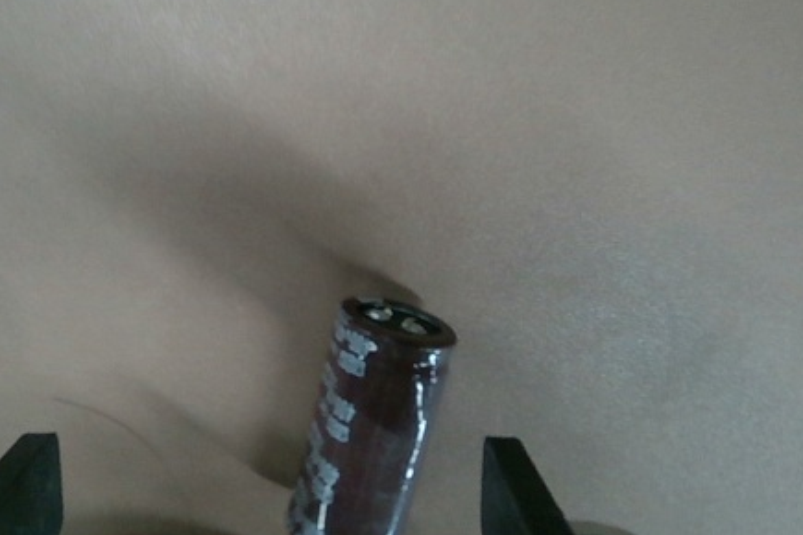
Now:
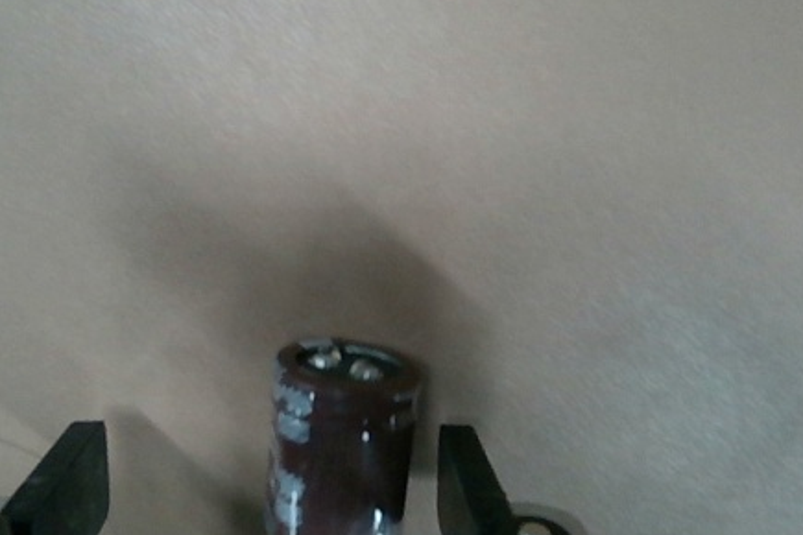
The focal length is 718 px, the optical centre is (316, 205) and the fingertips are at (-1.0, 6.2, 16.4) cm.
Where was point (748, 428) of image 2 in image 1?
[678, 344]
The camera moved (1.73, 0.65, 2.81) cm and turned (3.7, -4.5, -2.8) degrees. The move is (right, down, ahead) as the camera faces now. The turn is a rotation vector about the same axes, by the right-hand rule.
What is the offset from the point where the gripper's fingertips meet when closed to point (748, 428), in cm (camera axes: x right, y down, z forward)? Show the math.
Same point in image 1: (678, 344)
Lens distortion: small
Corrected for the turn = (678, 344) rotated by (-3.7, 4.5, 2.8) degrees = (749, 420)
Disparity in y = 420 − 428 = -8 px, too small to triangulate
Estimated depth ≈ 15.3 cm
Right of the camera = (x − centre x) × depth ÷ focal length = (748 − 316) × 15.3 ÷ 718 = 9.2 cm
Down from the camera = (y − centre y) × depth ÷ focal length = (428 − 205) × 15.3 ÷ 718 = 4.8 cm
Offset = (right, down, depth) − fingertips = (9.2, 4.8, 15.3) − (-1.0, 6.2, 16.4) = (10.2, -1.4, -1.1) cm
Between the fingers? no
